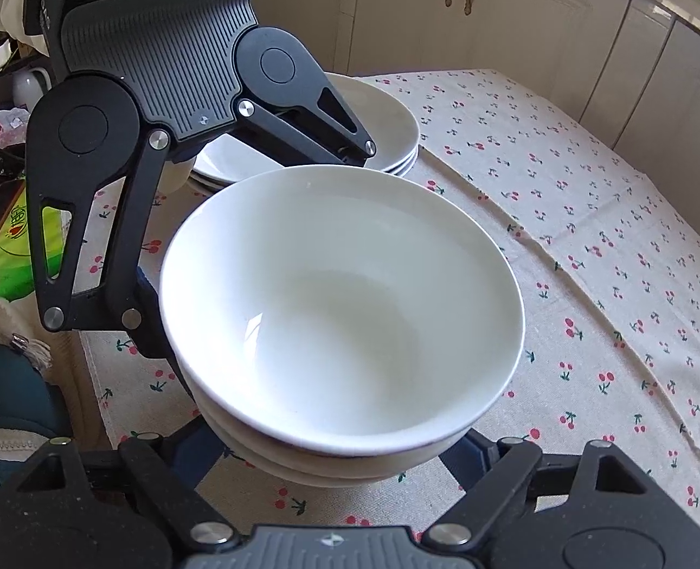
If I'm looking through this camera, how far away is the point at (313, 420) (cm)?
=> 12.3 centimeters
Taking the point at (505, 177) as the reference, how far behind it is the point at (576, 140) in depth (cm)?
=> 8.5 centimeters
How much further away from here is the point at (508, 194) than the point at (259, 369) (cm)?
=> 18.6 centimeters
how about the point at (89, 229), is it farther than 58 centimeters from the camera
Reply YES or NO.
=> NO
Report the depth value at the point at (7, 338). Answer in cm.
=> 22.4 centimeters
